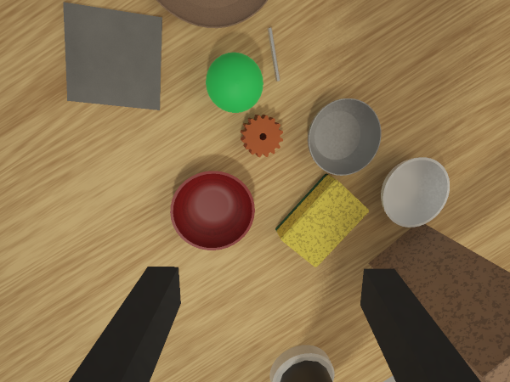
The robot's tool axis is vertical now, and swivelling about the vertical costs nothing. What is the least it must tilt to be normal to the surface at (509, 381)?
0°.
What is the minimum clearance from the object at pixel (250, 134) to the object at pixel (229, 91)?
1.2 cm.
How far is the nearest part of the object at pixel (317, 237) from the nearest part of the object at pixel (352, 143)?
0.4 cm.
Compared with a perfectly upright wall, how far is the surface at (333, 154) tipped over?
90°.
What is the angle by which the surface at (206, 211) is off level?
0°.
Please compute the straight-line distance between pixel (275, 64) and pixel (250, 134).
7.9 cm.
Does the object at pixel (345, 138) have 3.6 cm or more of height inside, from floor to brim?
No.
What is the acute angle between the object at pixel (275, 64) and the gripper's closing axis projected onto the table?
79°.
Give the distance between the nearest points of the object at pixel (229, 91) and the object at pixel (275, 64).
2.6 cm.
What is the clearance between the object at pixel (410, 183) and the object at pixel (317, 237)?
2.0 cm.
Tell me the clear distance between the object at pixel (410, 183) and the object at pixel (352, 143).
3.0 cm.
